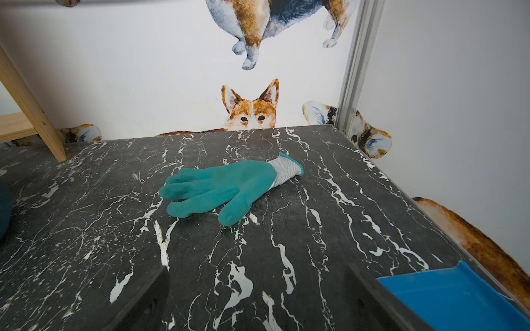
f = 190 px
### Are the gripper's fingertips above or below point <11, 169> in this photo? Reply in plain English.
The gripper's fingertips appear below point <11, 169> in the photo.

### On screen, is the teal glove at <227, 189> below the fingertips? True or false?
False.

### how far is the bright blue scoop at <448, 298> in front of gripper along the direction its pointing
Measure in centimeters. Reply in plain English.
The approach-axis offset between the TCP and the bright blue scoop at <448, 298> is 4.6 cm.

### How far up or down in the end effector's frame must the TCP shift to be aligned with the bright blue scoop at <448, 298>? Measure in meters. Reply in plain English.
The up/down move of the end effector in its own frame that lines it up with the bright blue scoop at <448, 298> is 0.097 m down.

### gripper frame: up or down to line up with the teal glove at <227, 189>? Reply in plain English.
To aim directly at the teal glove at <227, 189>, the end effector must shift, in its own frame, down.

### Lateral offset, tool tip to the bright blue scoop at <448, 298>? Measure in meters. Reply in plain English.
The left/right gap between the gripper fingers and the bright blue scoop at <448, 298> measures 0.184 m to the right.

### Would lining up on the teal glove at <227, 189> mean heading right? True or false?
False

